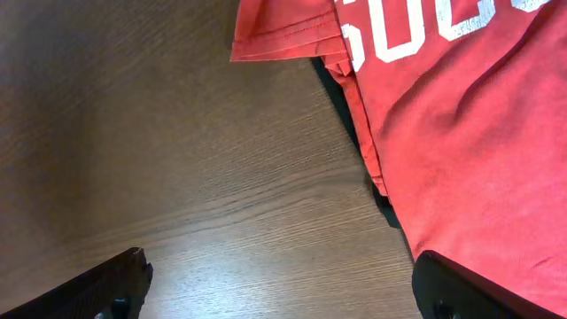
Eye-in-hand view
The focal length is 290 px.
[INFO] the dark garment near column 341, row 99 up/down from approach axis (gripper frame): up: 2.2 cm
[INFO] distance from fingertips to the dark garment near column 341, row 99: 15.1 cm
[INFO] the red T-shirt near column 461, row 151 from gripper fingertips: 14.1 cm
